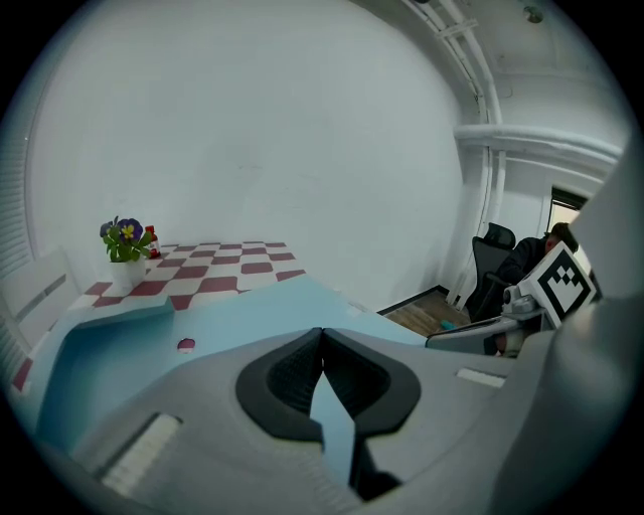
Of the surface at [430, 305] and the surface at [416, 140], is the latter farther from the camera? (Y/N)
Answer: N
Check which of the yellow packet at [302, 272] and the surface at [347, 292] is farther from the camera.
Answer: No yellow packet visible
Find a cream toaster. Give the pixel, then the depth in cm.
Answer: Can't see any cream toaster
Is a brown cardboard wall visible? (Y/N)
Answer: N
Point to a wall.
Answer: [252, 132]
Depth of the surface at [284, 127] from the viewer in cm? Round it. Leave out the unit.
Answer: 51
